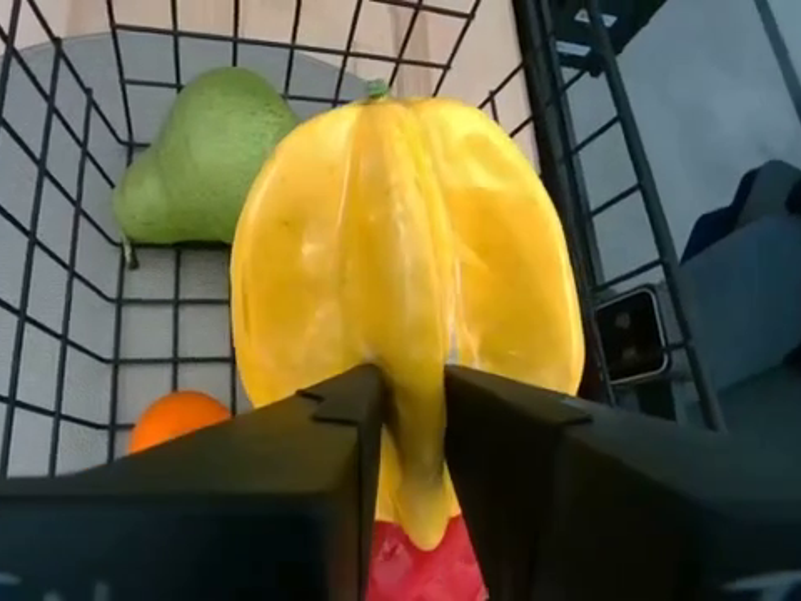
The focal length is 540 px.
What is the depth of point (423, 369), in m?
0.098
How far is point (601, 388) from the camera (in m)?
0.279
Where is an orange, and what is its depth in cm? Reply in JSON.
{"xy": [176, 419], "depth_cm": 20.5}
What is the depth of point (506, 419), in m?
0.073
